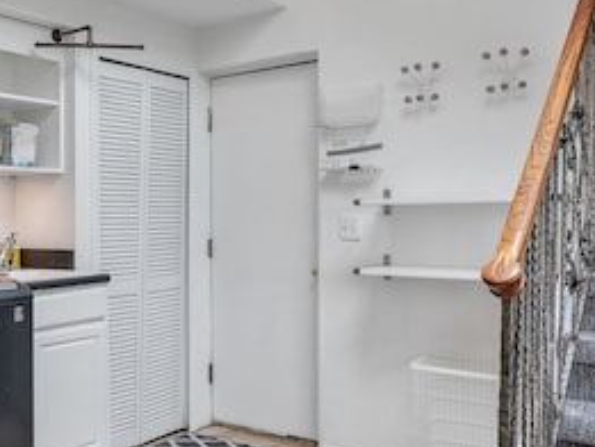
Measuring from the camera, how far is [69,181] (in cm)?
347

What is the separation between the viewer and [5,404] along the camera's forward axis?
106 inches

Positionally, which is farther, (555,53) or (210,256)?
(210,256)

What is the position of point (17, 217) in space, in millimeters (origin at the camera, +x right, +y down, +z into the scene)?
(-1456, -29, 3620)

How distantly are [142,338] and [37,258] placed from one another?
73 centimetres

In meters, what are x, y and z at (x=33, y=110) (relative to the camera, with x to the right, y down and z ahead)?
(-1.36, -0.58, 3.58)

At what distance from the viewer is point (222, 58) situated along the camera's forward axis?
160 inches

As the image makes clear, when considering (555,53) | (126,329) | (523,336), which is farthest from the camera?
(126,329)

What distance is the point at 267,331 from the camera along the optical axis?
4.08m

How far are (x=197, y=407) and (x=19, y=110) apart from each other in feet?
6.36

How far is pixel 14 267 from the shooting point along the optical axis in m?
3.48

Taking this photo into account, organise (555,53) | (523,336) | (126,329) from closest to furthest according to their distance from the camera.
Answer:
(523,336) < (555,53) < (126,329)

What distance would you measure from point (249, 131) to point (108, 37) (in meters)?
0.95

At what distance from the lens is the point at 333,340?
370 cm

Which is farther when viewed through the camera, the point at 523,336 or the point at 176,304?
the point at 176,304

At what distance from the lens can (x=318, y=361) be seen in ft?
12.6

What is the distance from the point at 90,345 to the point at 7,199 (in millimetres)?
930

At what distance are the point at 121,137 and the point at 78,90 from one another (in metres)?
0.35

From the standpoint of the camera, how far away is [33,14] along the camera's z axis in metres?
3.26

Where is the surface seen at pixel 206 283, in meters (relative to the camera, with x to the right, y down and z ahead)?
(-0.55, 0.36, 4.24)

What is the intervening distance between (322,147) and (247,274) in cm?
92

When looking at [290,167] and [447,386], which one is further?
[290,167]

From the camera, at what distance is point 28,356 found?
280 cm
